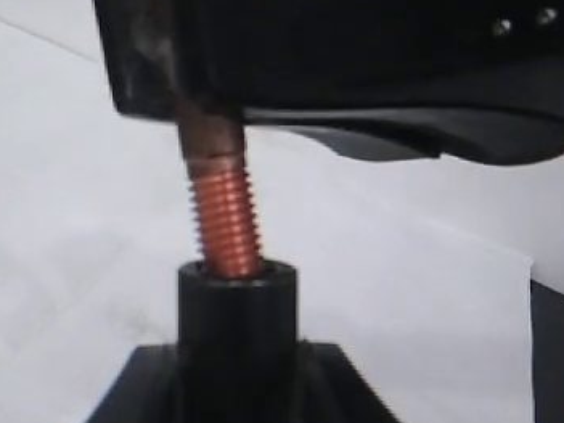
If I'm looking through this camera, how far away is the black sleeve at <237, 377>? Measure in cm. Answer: 10.7 cm
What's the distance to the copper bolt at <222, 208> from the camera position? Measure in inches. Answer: 4.3 in
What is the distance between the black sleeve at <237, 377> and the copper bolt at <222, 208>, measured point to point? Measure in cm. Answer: 2.3 cm
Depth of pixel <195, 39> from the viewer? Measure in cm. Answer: 10.3 cm
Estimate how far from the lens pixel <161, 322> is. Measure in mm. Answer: 475 mm
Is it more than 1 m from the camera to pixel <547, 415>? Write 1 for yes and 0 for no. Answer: 0
